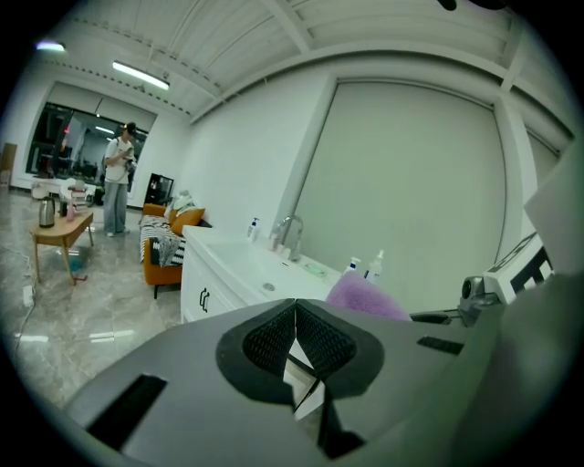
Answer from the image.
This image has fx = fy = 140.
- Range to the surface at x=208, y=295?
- 53.7 centimetres
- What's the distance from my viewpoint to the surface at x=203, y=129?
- 218.0 centimetres
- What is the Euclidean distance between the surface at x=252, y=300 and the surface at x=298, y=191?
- 89.9 centimetres
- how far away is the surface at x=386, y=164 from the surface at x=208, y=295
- 127.4 centimetres
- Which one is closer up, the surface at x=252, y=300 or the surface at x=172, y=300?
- The surface at x=252, y=300
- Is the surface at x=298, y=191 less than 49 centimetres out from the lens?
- Nope
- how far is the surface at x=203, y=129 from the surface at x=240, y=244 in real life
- 306.0 centimetres
